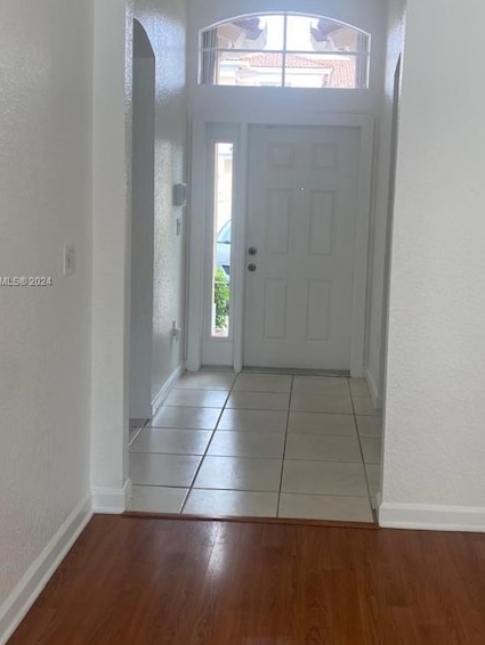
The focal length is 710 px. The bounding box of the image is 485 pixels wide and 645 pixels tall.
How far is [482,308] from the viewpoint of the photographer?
9.30 feet

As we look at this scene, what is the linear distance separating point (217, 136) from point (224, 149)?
117 millimetres

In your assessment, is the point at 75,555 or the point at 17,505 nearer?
the point at 17,505

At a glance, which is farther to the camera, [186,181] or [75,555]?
[186,181]

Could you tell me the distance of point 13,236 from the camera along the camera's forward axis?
2146mm

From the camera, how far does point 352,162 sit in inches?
211

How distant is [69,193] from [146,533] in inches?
54.5

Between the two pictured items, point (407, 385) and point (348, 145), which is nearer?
point (407, 385)

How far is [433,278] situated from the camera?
112 inches

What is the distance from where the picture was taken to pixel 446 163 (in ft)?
9.07

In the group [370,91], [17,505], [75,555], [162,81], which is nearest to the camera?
[17,505]

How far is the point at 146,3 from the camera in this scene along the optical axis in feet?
12.3

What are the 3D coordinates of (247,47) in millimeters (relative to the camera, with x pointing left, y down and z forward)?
(-34, -2074, 5227)

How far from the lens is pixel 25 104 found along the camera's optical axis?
219 cm

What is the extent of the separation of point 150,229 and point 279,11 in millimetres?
2156

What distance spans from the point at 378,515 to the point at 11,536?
150 centimetres

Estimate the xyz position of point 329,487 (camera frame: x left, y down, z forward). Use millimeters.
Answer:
(-414, 781, 3405)

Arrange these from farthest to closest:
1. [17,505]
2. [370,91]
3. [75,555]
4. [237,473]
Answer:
[370,91] > [237,473] > [75,555] > [17,505]

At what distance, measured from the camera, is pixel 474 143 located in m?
2.74

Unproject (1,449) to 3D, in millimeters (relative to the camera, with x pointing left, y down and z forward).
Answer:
(708, 373, 2142)

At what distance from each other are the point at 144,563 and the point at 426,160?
1.89m

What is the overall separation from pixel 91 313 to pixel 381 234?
2.62 meters

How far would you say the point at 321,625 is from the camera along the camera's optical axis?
7.62ft
